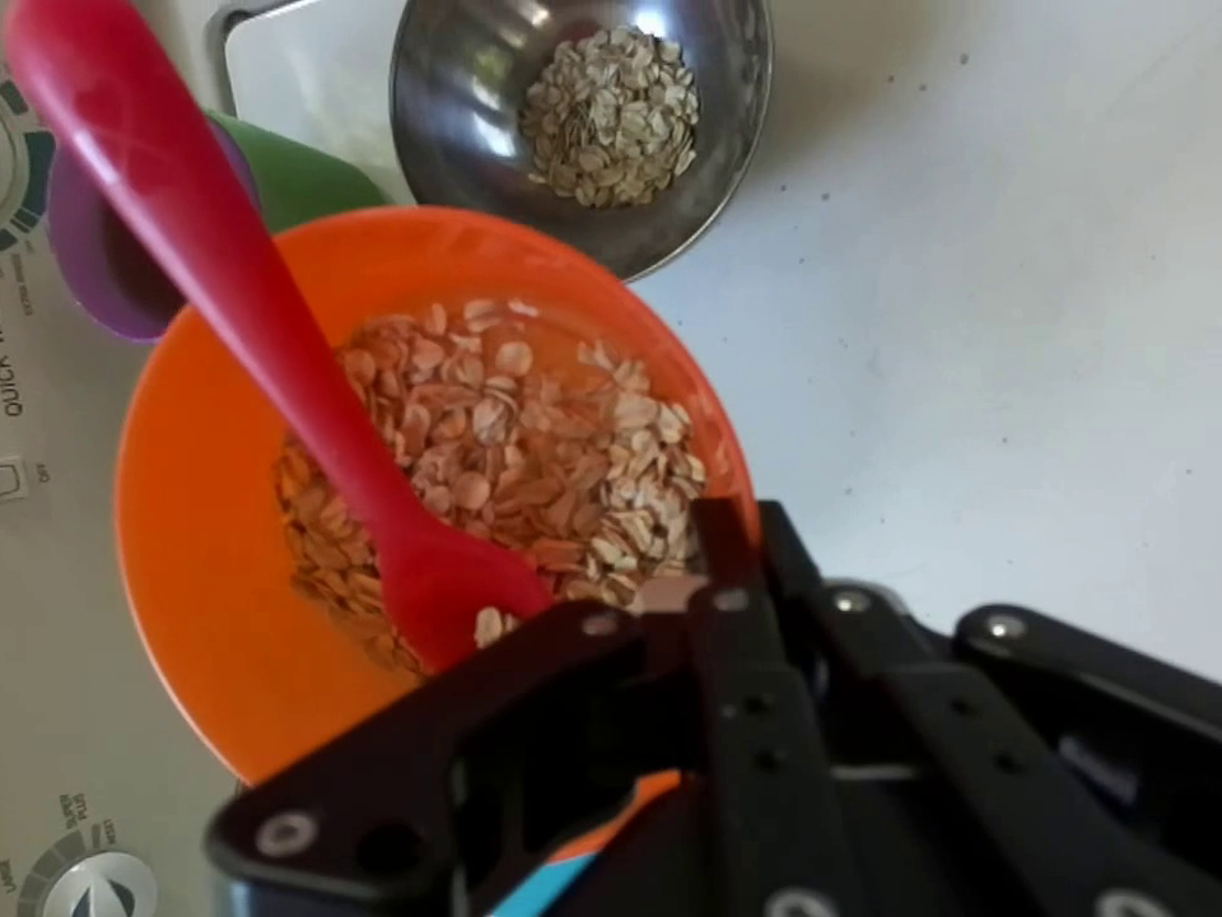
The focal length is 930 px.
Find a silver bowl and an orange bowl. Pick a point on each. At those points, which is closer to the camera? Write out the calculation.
Silver bowl: pixel (472, 42), depth ≈ 31.1 cm
Orange bowl: pixel (275, 683), depth ≈ 19.1 cm
Depths: 19.1 < 31.1
Answer: orange bowl
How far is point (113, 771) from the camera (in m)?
0.362
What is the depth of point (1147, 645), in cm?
30.3
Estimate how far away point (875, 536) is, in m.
0.329
